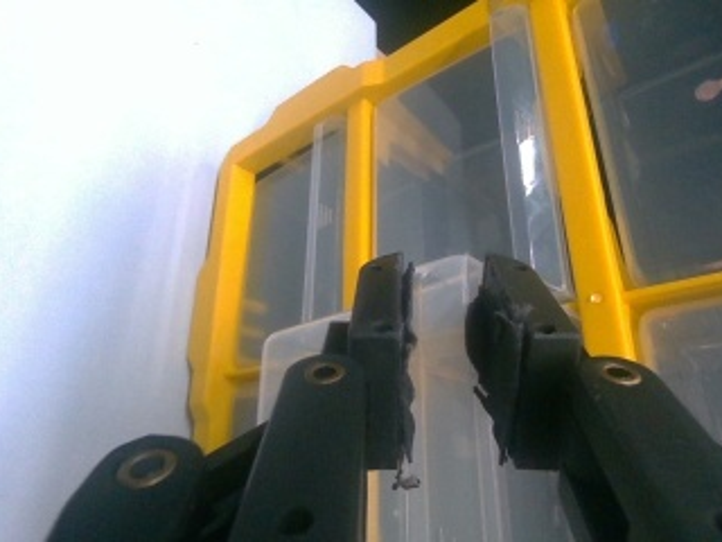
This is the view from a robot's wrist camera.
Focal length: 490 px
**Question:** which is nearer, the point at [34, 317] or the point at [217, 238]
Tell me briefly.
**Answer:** The nearer one is the point at [34, 317].

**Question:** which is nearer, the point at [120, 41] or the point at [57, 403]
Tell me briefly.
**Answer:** The nearer one is the point at [57, 403].

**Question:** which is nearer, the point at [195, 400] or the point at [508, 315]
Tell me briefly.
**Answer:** The nearer one is the point at [508, 315].

